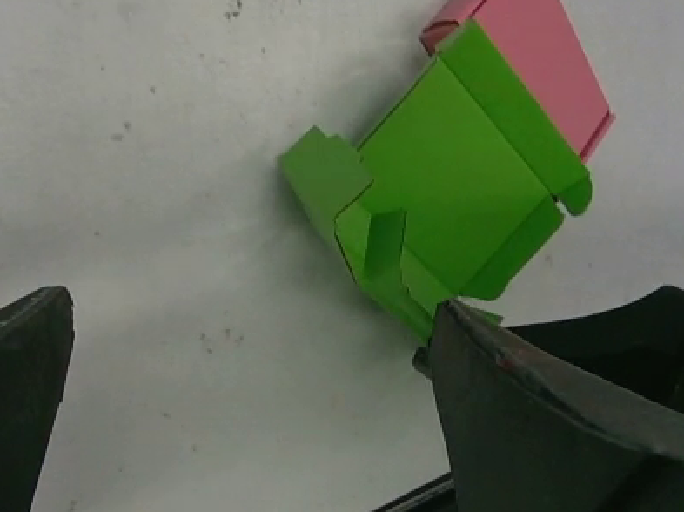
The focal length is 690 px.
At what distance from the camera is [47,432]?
0.132 meters

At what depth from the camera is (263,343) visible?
32.7 centimetres

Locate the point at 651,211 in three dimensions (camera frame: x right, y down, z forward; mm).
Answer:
(229, -33, 531)

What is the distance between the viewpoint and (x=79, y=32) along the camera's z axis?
260mm

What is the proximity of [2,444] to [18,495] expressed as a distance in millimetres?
14

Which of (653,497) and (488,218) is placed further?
(488,218)

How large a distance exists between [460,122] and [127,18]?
18.0 cm

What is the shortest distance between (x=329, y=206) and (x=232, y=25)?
0.314ft

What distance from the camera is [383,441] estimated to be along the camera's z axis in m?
0.379

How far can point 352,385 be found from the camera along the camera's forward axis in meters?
0.363

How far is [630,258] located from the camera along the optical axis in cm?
51.7

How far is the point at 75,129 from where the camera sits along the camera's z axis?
0.263 meters

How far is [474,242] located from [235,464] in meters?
0.178

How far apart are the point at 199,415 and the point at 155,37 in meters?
0.168

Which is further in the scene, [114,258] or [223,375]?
[223,375]

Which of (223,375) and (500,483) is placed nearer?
(500,483)

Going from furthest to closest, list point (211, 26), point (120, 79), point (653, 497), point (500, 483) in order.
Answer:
point (211, 26) > point (120, 79) > point (500, 483) > point (653, 497)

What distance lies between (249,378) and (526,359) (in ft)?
0.759

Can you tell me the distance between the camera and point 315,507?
0.354 meters

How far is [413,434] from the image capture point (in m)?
0.393

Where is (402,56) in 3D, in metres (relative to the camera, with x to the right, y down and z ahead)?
(0.032, -0.107, 0.368)

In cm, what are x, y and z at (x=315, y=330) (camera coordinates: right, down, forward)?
(-1.4, 3.7, 34.5)

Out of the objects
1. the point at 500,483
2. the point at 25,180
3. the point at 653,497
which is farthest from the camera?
the point at 25,180
